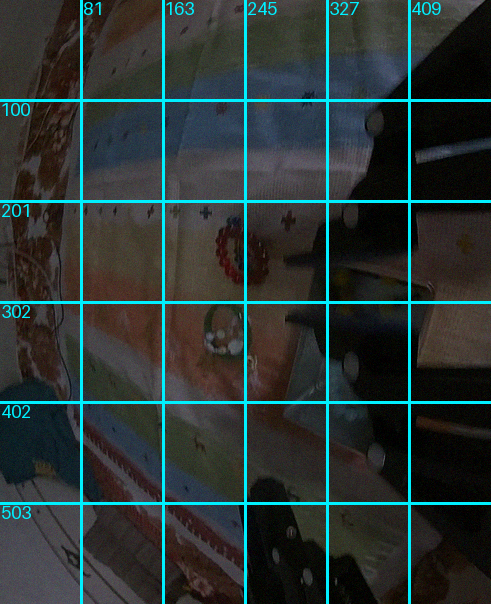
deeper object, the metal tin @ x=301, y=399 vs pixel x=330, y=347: The metal tin @ x=301, y=399
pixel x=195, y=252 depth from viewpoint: 0.362 metres
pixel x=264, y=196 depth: 0.294 metres
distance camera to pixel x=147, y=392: 0.457 metres
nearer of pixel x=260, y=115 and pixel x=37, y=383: Pixel x=260, y=115
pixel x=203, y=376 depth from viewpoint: 0.377 metres
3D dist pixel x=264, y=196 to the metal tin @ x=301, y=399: 0.203 metres
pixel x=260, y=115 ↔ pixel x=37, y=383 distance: 0.972 metres
